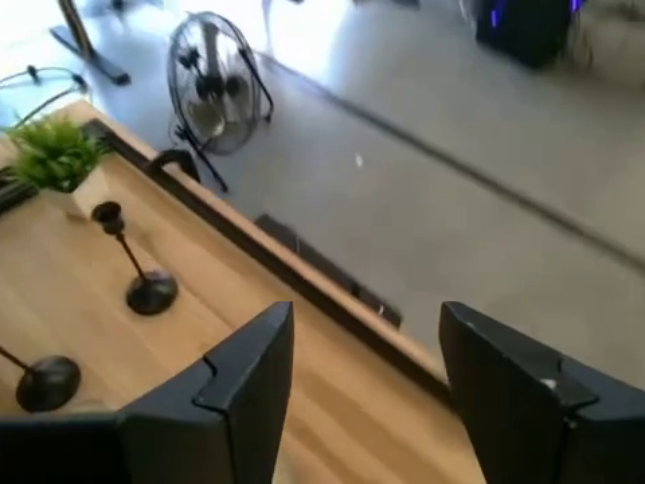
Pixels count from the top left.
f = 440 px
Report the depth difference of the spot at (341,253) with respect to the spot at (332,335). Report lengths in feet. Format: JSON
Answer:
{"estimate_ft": 3.8}
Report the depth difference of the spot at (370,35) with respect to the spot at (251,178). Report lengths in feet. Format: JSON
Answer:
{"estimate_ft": 2.6}
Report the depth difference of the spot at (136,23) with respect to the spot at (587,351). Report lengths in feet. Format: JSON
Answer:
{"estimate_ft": 4.2}
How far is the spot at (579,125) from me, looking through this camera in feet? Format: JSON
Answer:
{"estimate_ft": 7.4}
